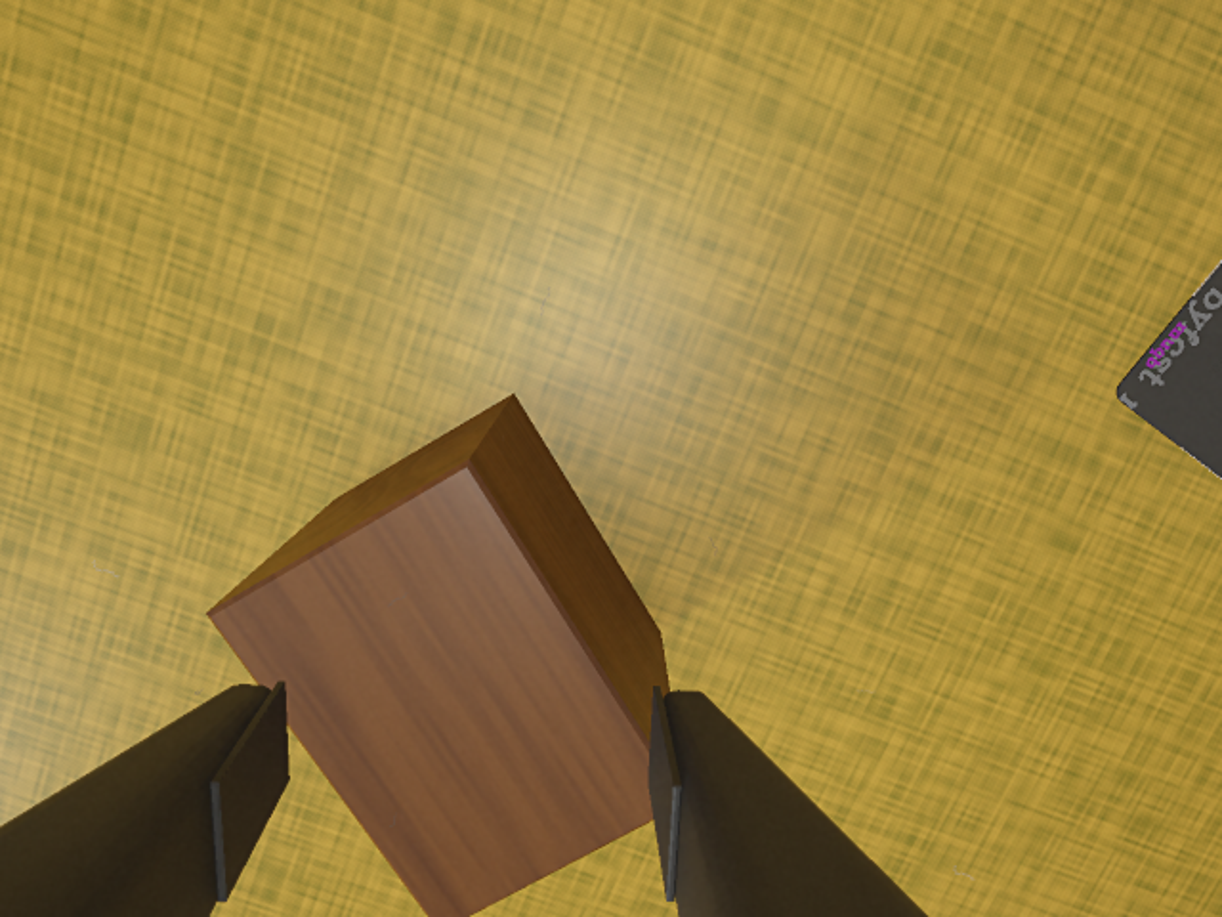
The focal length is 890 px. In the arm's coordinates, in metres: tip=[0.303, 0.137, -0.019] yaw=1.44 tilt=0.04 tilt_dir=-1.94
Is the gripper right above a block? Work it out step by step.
Block: at (463, 663)
Going straight down, the gripper lands at: (501, 624)
Gap right in the picture ≈ -0.006 m
Gap up in the picture ≈ -0.007 m
Picture right, in the arm's axes = (cos(yaw), sin(yaw)) = (cos(1.44), sin(1.44)) = (0.130, 0.991)
Picture up, in the arm's axes = (-sin(yaw), cos(yaw)) = (-0.991, 0.130)
Move = gap right × picture right + gap up × picture up = -0.006 × (0.130, 0.991) + (-0.007) × (-0.991, 0.130) = (0.006, -0.007) m
Goal = tip + move = (0.303, 0.137) + (0.006, -0.007) = (0.309, 0.130) m
Distance to move = √(0.006² + (-0.007)²) = 0.009 m
Lined up (within 0.02 m)? 0.009 < 0.02, so yes
